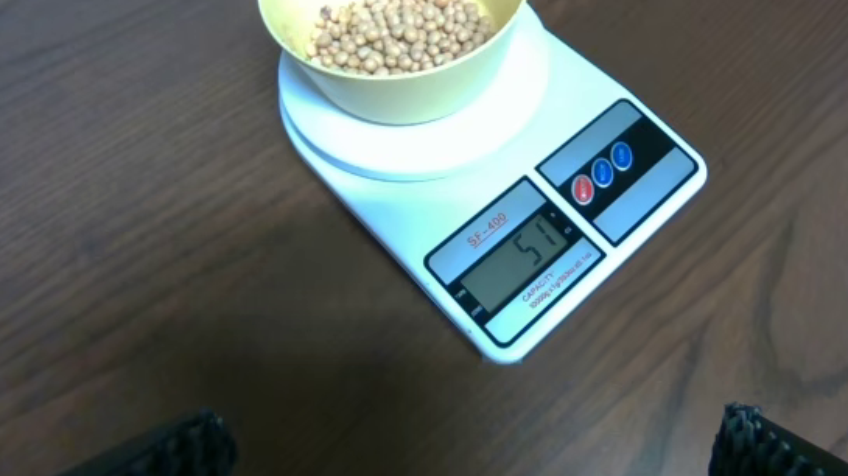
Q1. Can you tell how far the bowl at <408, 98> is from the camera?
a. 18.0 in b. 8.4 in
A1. b.

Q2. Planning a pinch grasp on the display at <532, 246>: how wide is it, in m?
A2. 0.020 m

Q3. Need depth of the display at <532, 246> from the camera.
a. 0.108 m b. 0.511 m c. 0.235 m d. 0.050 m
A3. c.

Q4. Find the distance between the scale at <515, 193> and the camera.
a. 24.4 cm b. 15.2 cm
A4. a.

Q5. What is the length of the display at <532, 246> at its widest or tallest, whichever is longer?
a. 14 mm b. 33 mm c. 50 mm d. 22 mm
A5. c.

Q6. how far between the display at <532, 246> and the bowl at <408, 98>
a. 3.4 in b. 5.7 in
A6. a.

